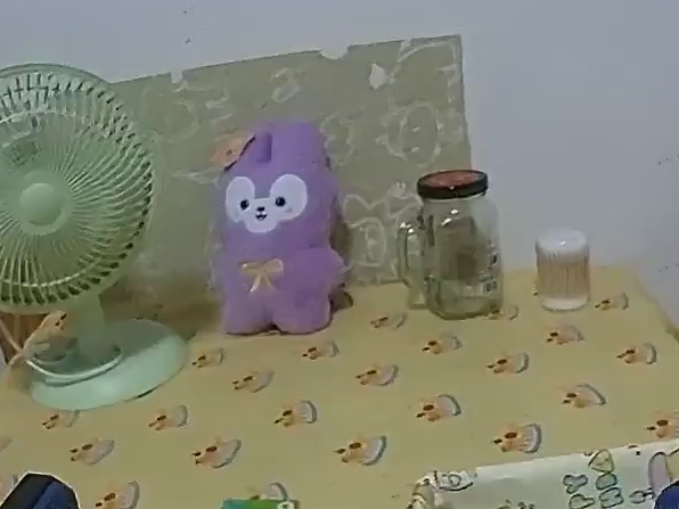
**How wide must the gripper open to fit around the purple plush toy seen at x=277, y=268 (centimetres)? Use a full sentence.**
For the purple plush toy seen at x=277, y=268, the width is 12.1 centimetres.

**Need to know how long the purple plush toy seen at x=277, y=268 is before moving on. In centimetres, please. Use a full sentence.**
The span of the purple plush toy seen at x=277, y=268 along its longest direction is 22.6 centimetres.

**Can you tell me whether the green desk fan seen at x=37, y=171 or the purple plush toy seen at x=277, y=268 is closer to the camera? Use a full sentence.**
In the comparison between the green desk fan seen at x=37, y=171 and the purple plush toy seen at x=277, y=268, the closer to the camera is the green desk fan.

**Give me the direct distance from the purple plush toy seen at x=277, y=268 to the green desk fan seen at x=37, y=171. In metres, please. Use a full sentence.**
Between the purple plush toy seen at x=277, y=268 and the green desk fan seen at x=37, y=171, the distance is 0.271 metres.

